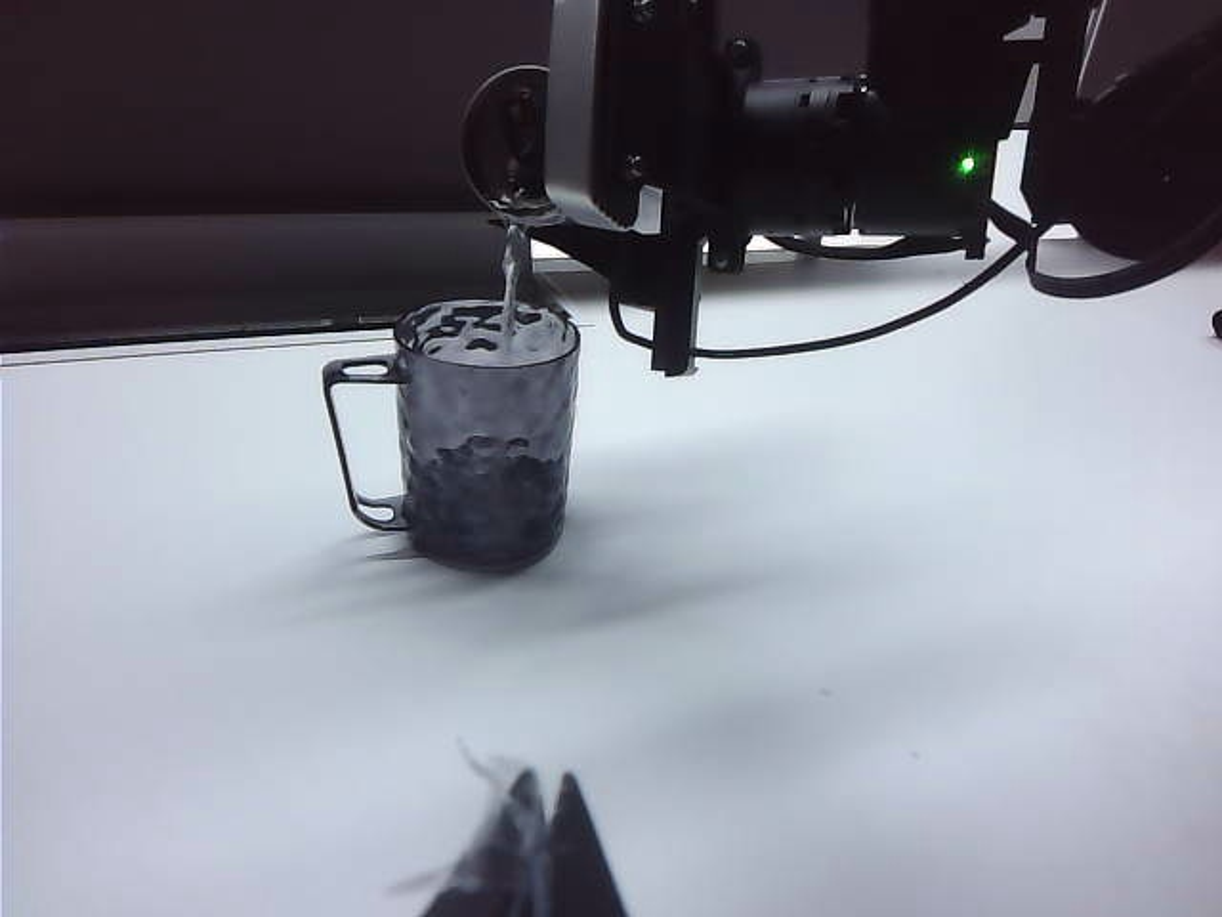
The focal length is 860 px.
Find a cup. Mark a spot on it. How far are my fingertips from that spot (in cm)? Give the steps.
Where the fingertips would meet: at (542, 808), depth ≈ 9.5 cm
Cup: at (485, 428), depth ≈ 34.7 cm
Forward = object depth - fingertip depth = 34.7 - 9.5 = 25.2 cm
Right of the fingertips ≈ -4.8 cm
Down from the fingertips ≈ -5.1 cm
Straight-line distance = sqrt(forward^2 + right^2 + down^2) = sqrt(25.2^2 + (-4.8)^2 + (-5.1)^2) = 26.2 cm
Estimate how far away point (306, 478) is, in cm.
43.4
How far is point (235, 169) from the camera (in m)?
0.613
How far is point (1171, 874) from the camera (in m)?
0.281
